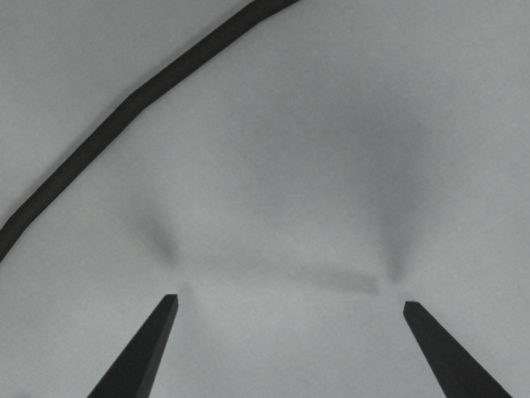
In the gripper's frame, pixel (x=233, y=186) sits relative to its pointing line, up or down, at 31 mm up.
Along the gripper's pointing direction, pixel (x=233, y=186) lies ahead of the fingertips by 22 mm.
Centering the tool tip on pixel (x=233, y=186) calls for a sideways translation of 18 mm to the left.
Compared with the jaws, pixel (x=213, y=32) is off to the left.
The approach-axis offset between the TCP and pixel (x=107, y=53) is 36 mm.
